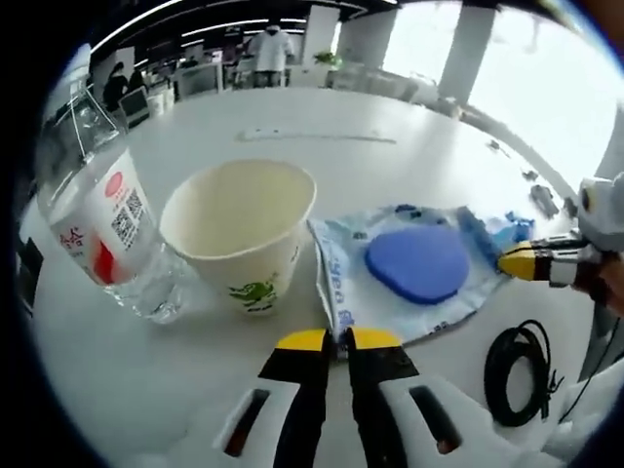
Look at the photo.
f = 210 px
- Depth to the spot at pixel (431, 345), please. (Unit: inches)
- 5.1 inches
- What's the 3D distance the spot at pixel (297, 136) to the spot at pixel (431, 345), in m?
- 0.346 meters
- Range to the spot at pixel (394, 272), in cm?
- 15.3 centimeters
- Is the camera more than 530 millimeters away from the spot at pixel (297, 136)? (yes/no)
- no
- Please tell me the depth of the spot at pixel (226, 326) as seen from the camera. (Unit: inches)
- 4.7 inches
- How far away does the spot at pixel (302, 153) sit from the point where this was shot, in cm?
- 27.8 centimeters
